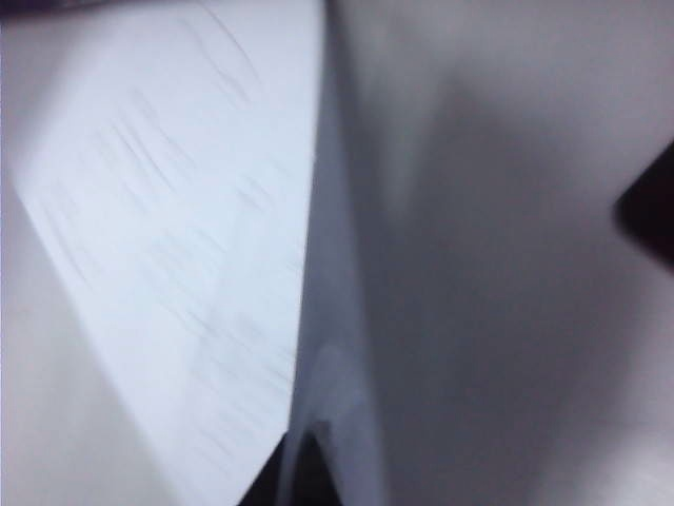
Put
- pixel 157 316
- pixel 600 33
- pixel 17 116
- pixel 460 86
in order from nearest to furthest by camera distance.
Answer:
pixel 600 33, pixel 460 86, pixel 157 316, pixel 17 116

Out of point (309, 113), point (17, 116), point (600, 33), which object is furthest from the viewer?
point (17, 116)

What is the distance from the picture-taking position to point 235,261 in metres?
0.231

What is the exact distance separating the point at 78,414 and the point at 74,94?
186 mm

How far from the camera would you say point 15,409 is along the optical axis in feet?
0.962

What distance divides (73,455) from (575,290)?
0.273m

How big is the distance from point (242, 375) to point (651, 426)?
164mm

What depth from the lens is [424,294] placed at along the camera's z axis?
191 mm

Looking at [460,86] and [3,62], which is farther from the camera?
[3,62]

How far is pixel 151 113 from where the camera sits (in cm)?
25.8

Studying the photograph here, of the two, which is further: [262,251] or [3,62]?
[3,62]

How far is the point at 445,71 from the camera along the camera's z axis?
18.9cm

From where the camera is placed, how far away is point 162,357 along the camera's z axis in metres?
0.247

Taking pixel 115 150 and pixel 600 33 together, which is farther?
pixel 115 150

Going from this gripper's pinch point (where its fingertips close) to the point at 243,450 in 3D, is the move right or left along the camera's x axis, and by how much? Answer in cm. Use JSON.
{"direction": "left", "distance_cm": 3.7}

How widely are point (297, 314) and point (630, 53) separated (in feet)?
0.526

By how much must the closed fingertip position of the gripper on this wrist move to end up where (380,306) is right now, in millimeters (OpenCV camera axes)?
(25, -14, 103)

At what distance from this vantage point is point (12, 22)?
1.040ft

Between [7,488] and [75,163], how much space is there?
203 millimetres

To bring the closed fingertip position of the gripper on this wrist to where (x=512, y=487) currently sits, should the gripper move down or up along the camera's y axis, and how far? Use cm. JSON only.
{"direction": "down", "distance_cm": 4.9}

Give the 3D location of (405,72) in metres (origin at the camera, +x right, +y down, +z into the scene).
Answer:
(0.026, -0.073, 0.196)

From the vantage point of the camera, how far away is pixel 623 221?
16.3 centimetres

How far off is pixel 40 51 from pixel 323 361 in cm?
26.8

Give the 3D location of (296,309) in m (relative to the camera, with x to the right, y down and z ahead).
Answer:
(-0.021, 0.026, 0.216)

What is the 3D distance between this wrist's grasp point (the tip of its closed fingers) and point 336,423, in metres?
0.114

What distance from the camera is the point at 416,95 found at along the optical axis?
19.4 centimetres

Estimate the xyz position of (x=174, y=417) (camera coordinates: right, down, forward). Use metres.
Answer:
(-0.085, 0.084, 0.242)
